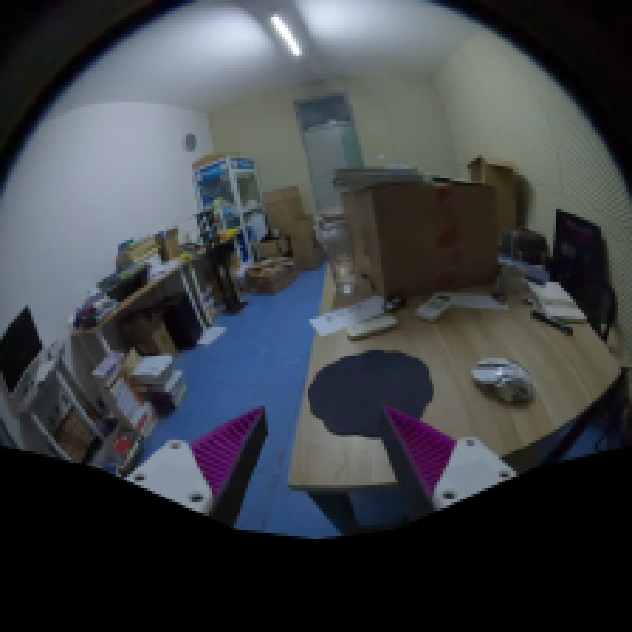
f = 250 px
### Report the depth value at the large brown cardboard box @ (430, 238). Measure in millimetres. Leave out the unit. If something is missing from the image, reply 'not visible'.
581

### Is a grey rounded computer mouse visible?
Yes.

